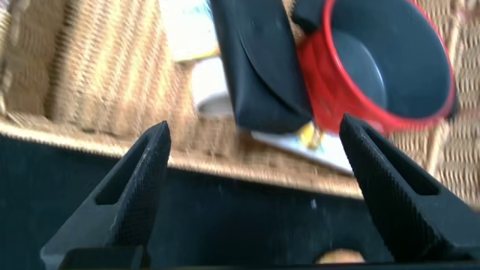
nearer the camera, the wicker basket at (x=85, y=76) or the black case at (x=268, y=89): The black case
